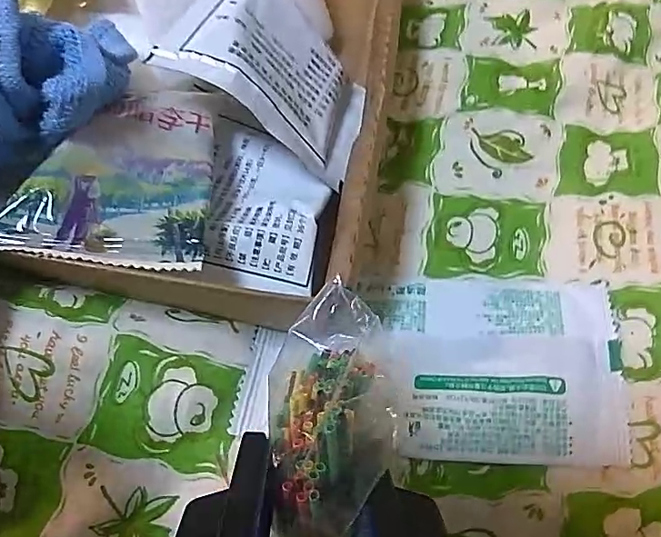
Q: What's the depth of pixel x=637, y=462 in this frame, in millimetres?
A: 142 millimetres
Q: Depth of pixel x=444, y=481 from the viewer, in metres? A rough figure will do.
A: 0.16 metres
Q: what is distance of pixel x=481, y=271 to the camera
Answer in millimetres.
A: 200 millimetres
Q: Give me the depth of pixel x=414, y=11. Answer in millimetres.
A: 261 millimetres
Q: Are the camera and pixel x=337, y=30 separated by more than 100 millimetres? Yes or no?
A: yes
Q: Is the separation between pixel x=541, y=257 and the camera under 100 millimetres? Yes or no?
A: no
